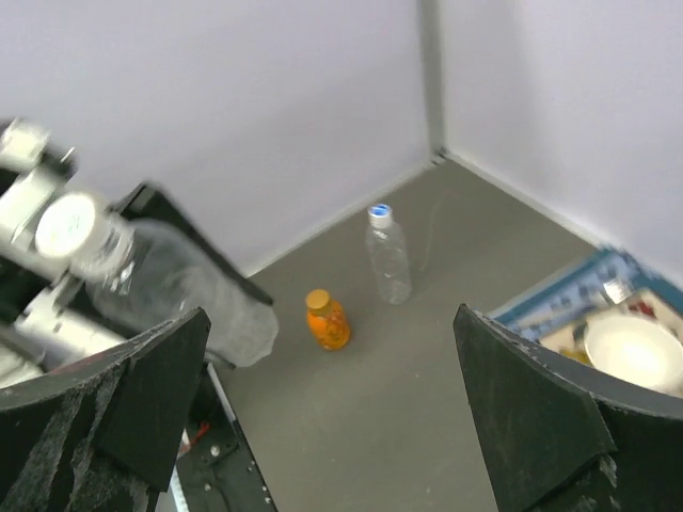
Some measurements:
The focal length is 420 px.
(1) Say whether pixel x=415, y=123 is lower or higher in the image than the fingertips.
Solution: Higher
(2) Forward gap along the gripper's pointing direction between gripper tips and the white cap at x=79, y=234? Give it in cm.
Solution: Around 4.8 cm
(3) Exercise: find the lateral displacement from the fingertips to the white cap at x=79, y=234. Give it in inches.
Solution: 4.5 in left
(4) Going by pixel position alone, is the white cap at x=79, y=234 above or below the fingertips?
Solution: Above
